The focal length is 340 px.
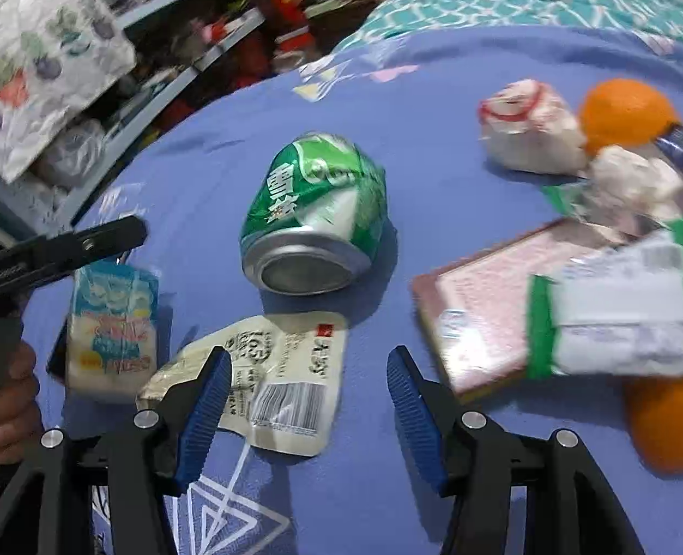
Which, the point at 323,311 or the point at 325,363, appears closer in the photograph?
the point at 325,363

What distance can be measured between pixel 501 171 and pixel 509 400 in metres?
0.155

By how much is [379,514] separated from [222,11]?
2087 mm

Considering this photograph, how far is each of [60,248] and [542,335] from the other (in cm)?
21.7

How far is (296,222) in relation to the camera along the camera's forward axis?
0.489ft

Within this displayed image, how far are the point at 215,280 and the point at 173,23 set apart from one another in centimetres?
146.5

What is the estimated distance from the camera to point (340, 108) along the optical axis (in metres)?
0.345

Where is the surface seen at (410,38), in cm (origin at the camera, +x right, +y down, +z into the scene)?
(11.4, -35.8, 40.9)

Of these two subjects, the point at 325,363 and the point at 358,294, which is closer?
the point at 325,363

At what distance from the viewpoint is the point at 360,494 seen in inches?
4.97

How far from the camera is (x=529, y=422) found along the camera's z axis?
12.0 centimetres

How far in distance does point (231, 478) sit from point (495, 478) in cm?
14.2

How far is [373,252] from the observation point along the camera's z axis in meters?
0.168

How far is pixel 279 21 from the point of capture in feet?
4.987

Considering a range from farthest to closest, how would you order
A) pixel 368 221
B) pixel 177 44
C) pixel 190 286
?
1. pixel 177 44
2. pixel 190 286
3. pixel 368 221

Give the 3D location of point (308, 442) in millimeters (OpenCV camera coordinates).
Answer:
(-14, 75, 140)

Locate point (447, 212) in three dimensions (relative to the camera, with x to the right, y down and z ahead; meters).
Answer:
(0.068, -0.041, 0.204)

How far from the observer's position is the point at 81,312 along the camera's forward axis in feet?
0.561

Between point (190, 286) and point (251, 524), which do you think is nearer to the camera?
point (251, 524)

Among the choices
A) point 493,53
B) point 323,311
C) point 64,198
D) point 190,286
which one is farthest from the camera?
point 64,198

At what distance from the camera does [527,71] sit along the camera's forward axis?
0.281m

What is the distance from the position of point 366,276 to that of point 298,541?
148 mm

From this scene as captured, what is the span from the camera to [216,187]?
1.077ft
